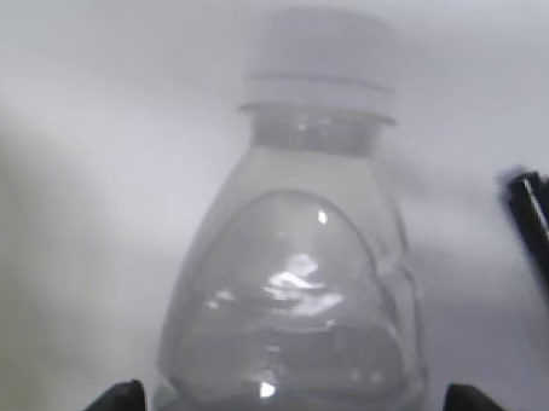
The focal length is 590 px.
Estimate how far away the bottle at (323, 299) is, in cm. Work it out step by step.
Physical size ≈ 6.3 cm
Opposite edges: (175, 291), (414, 304)
Size in the image = √((414 − 175)² + (304 − 291)²) = 239 px
Depth = focal length × physical size / size in the image = 590 × 6.3 / 239 = 15.6 cm
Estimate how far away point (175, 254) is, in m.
0.16
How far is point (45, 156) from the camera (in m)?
0.16
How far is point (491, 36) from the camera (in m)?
0.14
